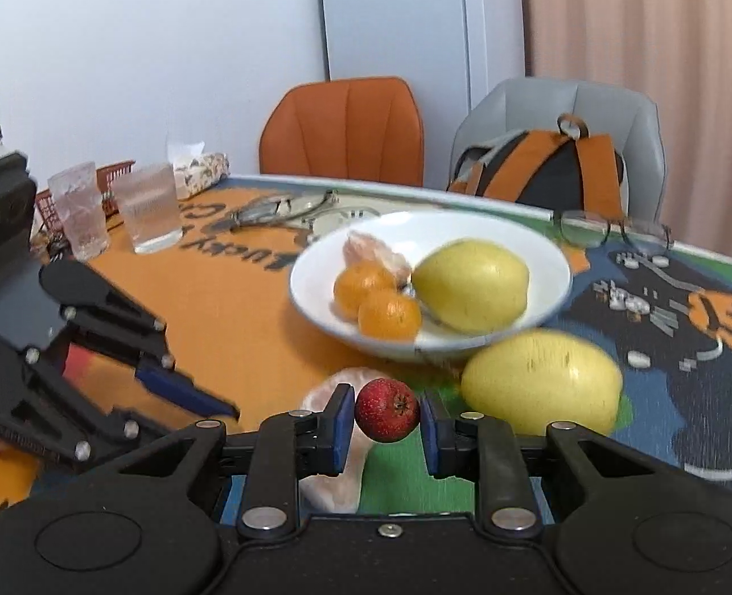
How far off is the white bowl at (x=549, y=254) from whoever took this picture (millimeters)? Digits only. 303
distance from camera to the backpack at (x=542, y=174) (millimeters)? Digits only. 698
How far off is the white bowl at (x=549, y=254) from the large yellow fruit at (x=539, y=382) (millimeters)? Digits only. 162
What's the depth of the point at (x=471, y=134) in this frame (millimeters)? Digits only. 861
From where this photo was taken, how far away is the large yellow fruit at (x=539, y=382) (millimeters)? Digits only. 172
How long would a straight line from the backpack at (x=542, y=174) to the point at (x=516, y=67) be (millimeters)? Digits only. 760
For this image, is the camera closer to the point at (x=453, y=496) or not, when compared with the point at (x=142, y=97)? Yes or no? yes
